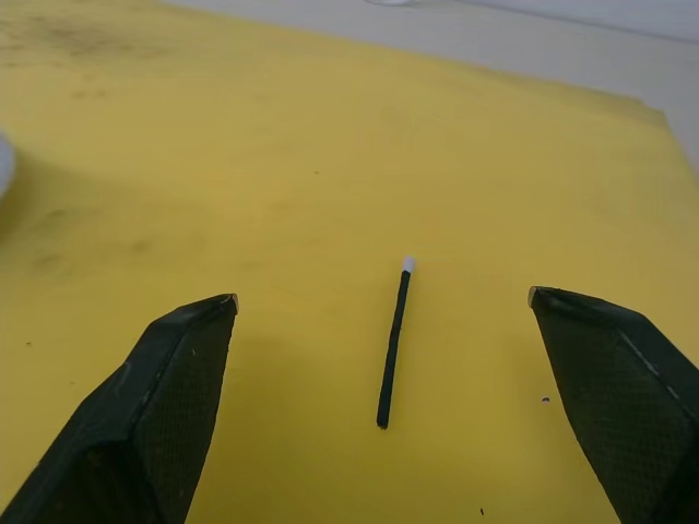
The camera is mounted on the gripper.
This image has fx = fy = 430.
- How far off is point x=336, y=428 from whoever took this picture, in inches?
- 4.2 inches, roughly.
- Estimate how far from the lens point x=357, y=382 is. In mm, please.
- Its depth is about 117 millimeters.
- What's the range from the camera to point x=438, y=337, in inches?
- It's 5.1 inches away.
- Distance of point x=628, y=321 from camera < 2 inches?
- no
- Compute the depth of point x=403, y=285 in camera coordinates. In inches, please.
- About 5.4 inches.
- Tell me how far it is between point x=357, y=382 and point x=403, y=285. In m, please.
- Best guess: 0.037 meters.
